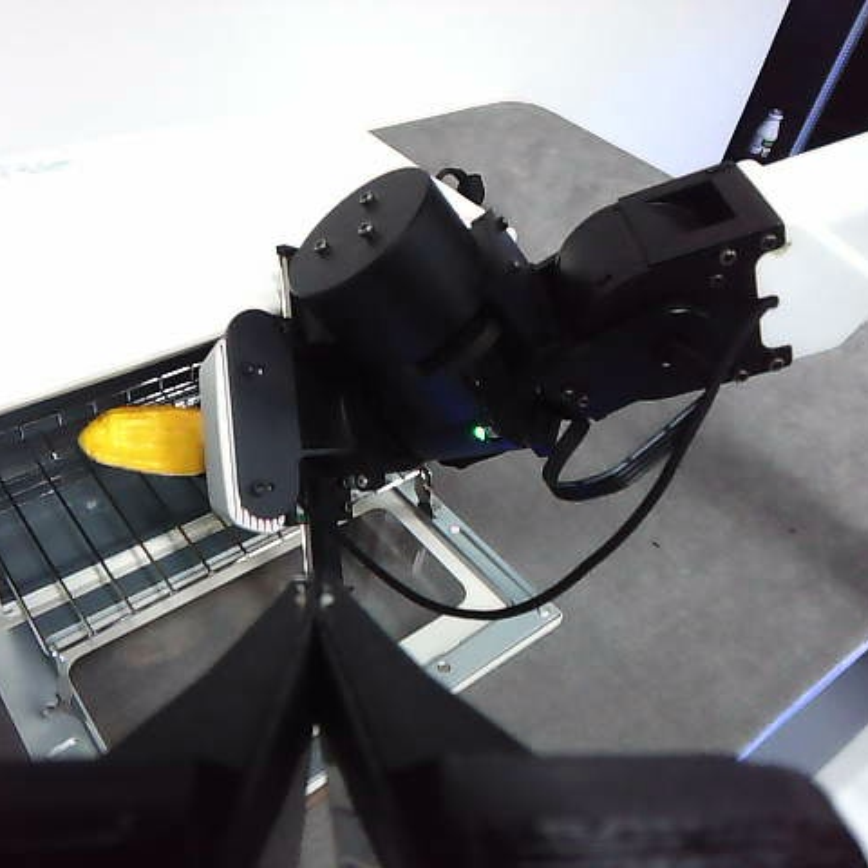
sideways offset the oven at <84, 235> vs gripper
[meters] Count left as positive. 0.121
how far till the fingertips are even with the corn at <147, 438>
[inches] 8.7
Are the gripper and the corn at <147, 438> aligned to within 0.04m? No
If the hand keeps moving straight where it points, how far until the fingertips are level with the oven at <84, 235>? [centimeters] 33.5
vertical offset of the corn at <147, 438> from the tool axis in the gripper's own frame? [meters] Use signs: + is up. -0.052
